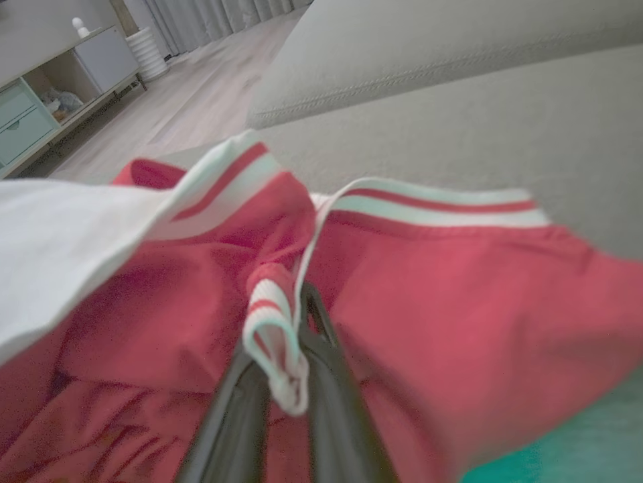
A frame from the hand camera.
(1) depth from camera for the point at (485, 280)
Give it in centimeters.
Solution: Approximately 10.9 centimeters
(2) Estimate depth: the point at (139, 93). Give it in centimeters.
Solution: Approximately 266.2 centimeters
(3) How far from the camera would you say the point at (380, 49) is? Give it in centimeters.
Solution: Approximately 44.9 centimeters
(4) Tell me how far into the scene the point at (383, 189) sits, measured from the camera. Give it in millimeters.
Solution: Approximately 130 millimeters
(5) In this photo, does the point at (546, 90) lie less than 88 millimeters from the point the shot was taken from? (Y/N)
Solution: N
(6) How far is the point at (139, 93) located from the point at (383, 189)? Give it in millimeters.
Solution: Approximately 3190 millimeters
